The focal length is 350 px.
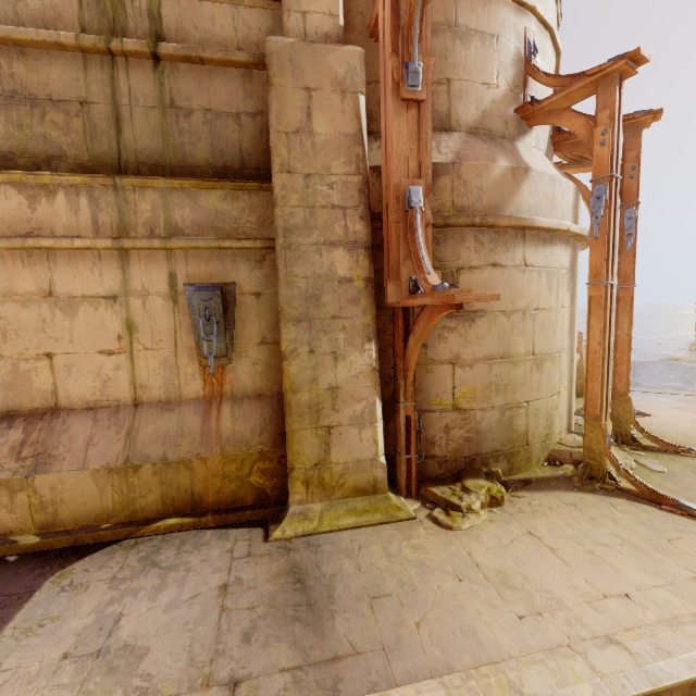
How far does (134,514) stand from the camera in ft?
12.2

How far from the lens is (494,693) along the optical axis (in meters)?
2.02

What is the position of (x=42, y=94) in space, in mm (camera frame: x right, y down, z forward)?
(-3256, -2711, 3715)

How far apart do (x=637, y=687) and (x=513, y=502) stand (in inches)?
74.2

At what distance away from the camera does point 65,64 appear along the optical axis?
12.2 feet

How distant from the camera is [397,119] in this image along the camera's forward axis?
3529mm

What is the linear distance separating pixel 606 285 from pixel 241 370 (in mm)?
4493

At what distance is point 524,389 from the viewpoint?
4.66 meters

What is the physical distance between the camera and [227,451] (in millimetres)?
3859

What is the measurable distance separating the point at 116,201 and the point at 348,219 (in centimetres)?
252

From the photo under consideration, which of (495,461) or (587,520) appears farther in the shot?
(495,461)

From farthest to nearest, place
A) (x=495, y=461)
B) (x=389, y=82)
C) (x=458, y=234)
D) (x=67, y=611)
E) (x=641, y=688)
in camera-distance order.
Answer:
(x=495, y=461) → (x=458, y=234) → (x=389, y=82) → (x=67, y=611) → (x=641, y=688)

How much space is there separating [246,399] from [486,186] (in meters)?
3.89

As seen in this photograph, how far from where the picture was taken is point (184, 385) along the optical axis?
4082 millimetres

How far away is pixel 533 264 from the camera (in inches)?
179

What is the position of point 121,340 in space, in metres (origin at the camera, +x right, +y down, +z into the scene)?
(-2.55, -0.08, 3.91)

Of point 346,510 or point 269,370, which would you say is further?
point 269,370

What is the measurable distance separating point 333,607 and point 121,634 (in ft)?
5.06

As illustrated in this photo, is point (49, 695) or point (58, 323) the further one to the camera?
point (58, 323)

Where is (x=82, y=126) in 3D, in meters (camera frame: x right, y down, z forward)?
(-2.91, -2.42, 3.81)

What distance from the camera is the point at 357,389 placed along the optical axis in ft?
12.8

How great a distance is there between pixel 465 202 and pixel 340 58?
7.07 feet

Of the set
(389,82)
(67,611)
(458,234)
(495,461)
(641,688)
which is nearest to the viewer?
(641,688)
